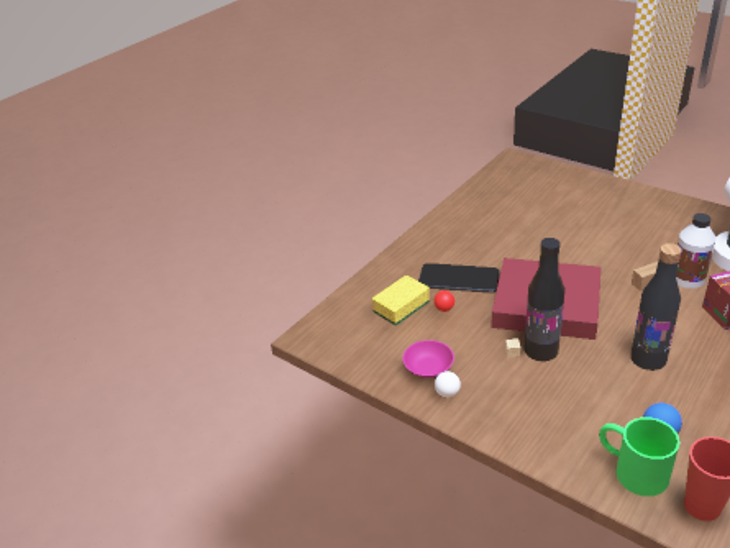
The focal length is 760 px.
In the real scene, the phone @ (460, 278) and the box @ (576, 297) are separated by twenty-four centimetres, point to point.
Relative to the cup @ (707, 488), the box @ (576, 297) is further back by thirty-nine centimetres.
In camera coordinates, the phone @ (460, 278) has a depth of one hundred fifty centimetres.
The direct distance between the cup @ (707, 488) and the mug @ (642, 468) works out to nine centimetres.
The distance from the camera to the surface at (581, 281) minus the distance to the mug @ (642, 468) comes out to thirty-seven centimetres.
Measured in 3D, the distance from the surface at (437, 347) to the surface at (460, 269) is twenty-four centimetres.
